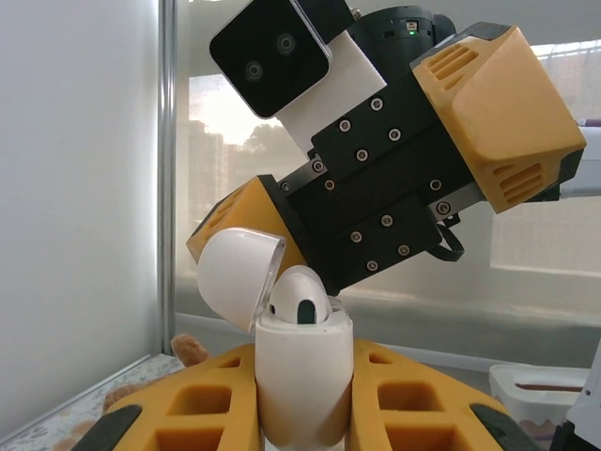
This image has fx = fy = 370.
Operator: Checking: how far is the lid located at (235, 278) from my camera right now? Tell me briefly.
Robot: The range from the camera to the lid located at (235, 278) is 88 mm.
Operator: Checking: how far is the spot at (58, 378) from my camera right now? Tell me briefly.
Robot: The range from the camera to the spot at (58, 378) is 686 mm.
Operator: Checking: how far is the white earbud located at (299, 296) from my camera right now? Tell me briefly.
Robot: The range from the camera to the white earbud located at (299, 296) is 80 mm.
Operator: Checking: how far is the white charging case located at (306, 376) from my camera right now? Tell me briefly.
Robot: The range from the camera to the white charging case located at (306, 376) is 74 mm.
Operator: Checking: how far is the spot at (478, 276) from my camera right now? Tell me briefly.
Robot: The range from the camera to the spot at (478, 276) is 732 mm.
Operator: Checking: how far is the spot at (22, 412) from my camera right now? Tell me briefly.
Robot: The range from the camera to the spot at (22, 412) is 628 mm.
